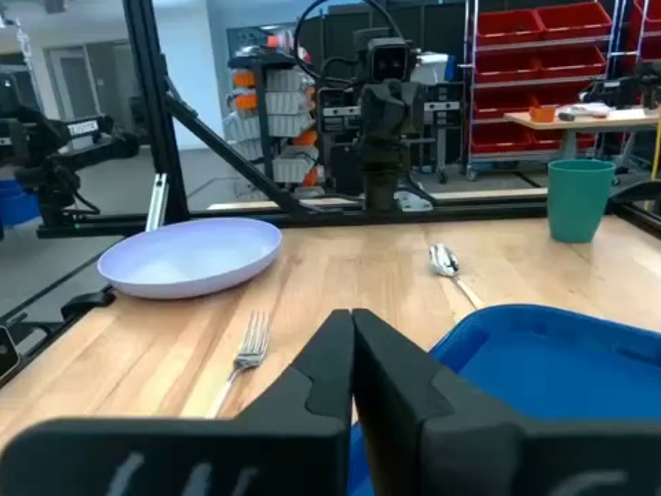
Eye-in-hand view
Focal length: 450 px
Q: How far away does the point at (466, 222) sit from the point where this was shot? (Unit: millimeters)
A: 680 millimeters
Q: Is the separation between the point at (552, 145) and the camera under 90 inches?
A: no
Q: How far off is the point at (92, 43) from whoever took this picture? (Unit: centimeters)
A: 432 centimeters
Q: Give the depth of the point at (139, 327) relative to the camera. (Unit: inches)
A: 18 inches
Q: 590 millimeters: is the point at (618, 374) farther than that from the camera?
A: no
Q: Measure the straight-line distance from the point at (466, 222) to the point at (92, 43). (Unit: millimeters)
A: 4916 millimeters
